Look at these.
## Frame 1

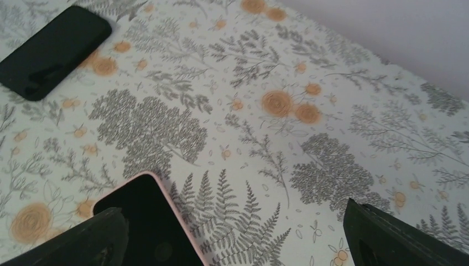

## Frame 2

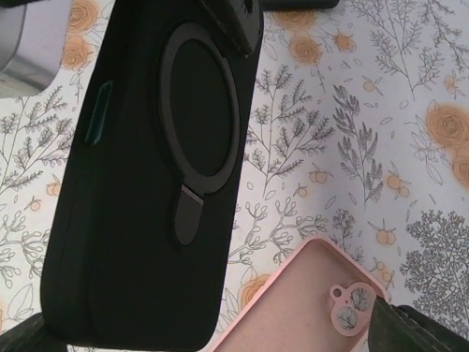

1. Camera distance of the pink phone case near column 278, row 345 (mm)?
276
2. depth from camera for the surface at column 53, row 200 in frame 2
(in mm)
295
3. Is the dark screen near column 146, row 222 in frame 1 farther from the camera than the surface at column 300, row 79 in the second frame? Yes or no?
No
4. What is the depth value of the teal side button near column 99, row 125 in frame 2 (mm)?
98
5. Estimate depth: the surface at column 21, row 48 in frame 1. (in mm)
318
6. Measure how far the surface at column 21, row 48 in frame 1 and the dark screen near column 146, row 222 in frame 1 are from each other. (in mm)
296
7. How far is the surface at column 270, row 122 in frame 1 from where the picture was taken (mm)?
299
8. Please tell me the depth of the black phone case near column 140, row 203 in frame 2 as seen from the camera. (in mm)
106
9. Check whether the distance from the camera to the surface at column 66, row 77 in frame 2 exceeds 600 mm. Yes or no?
No
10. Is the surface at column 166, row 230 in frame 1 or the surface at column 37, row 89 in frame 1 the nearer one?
surface at column 166, row 230 in frame 1
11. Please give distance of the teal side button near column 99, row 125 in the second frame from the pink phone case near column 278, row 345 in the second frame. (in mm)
229
